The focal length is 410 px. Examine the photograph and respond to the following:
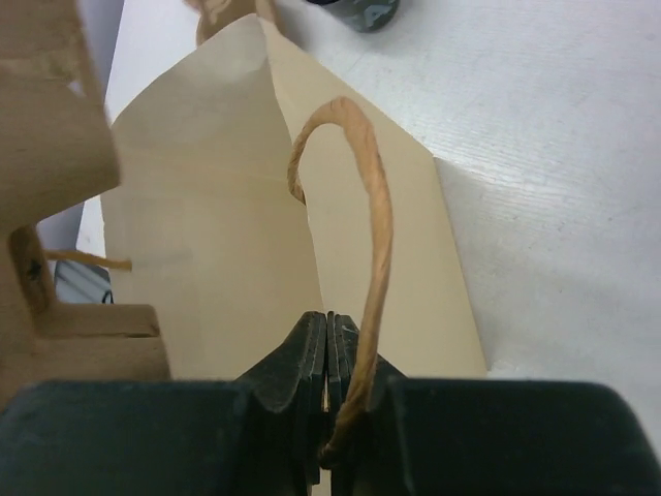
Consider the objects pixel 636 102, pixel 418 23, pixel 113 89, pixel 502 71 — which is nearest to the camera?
pixel 636 102

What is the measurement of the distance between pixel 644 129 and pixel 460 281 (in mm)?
182

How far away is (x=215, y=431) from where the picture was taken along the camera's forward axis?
0.099 ft

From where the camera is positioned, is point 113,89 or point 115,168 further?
point 113,89

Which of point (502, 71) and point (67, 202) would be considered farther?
point (502, 71)

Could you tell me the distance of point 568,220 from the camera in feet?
1.10

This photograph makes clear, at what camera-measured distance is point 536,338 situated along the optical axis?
1.138 ft

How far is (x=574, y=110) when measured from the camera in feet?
1.08

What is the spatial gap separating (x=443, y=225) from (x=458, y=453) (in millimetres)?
339

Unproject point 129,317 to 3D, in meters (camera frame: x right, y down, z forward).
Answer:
(-0.073, 0.026, 0.149)

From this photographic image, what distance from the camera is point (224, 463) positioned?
0.095 feet

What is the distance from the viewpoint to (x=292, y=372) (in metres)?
0.08

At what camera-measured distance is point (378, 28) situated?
41.2 centimetres

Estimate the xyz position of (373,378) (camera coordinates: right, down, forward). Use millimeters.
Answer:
(9, 25, 77)

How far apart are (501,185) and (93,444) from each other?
0.38 metres

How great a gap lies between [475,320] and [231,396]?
14.65 inches

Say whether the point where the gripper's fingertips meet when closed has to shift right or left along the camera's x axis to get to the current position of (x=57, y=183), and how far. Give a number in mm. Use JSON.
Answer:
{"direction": "left", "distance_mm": 65}

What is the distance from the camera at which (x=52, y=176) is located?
0.325 ft

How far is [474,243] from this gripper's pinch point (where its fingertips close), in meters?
0.26

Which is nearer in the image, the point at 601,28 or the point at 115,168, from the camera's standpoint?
the point at 115,168

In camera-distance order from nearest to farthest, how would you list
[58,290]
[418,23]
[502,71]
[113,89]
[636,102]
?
[636,102] < [502,71] < [418,23] < [113,89] < [58,290]

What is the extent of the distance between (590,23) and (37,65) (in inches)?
15.12

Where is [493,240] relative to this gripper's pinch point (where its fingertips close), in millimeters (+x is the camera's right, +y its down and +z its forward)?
(151, -24, 214)

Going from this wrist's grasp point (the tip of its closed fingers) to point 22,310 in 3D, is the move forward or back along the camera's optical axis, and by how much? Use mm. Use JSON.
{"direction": "back", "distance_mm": 39}

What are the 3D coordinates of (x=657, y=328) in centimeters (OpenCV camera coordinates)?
(25.0, 6.2, 30.6)

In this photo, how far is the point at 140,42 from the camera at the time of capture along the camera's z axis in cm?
59.7

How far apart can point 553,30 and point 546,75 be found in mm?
37
